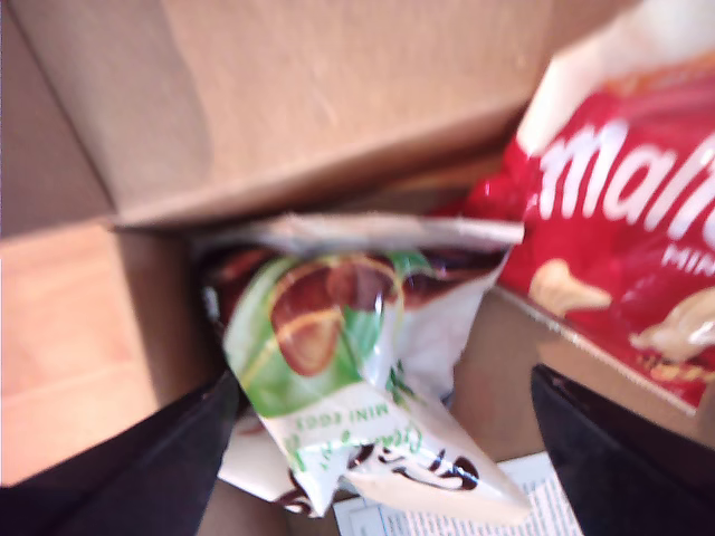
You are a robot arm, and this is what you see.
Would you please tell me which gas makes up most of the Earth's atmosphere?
Nitrogen makes up most of the Earth's atmosphere.

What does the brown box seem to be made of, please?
Cardboard

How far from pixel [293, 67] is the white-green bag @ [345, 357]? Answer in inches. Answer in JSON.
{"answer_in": 3.0}

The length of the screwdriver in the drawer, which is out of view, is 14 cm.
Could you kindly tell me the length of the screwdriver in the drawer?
14 cm

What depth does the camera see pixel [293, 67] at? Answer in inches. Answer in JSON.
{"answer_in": 5.0}

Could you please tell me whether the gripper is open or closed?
The gripper is open, with its fingers spread apart.

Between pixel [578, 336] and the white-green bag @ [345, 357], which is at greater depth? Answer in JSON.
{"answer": "pixel [578, 336]"}

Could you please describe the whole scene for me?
A white and green bag labelled as mini eggs sits in a brown cardboard box, between two dark, blurry gripper fingers. A shiny red bag of sweets is on the right, and a piece of printed paper or a label is visible near the bottom. A wood-like surface can be seen on the left.

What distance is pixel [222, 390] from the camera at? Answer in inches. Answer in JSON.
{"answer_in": 4.8}

